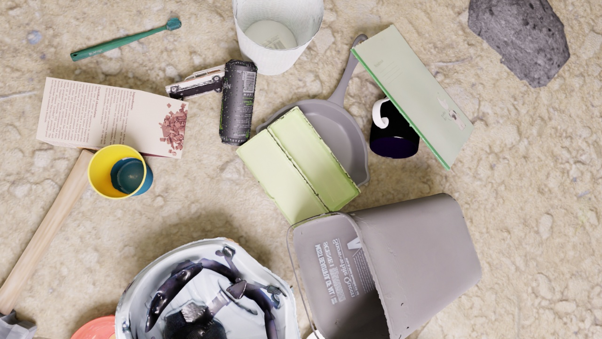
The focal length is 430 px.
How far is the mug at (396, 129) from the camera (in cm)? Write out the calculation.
Endpoints: (386, 96), (386, 157)
Physical span ≈ 10.5 cm
Apparent span = 157 - 96 = 61 px
Depth = focal length × physical span / apparent span = 430 × 10.5 / 61 = 74.0 cm
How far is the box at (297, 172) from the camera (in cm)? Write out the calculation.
Endpoints: (270, 124), (335, 211)
Physical span ≈ 18.3 cm
Apparent span = √((335 - 270)² + (211 - 124)²) = 109 px
Depth = focal length × physical span / apparent span = 430 × 18.3 / 109 = 72.2 cm
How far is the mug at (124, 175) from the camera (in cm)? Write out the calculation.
Endpoints: (87, 171), (151, 171)
Physical span ≈ 9.9 cm
Apparent span = 151 - 87 = 64 px
Depth = focal length × physical span / apparent span = 430 × 9.9 / 64 = 66.5 cm
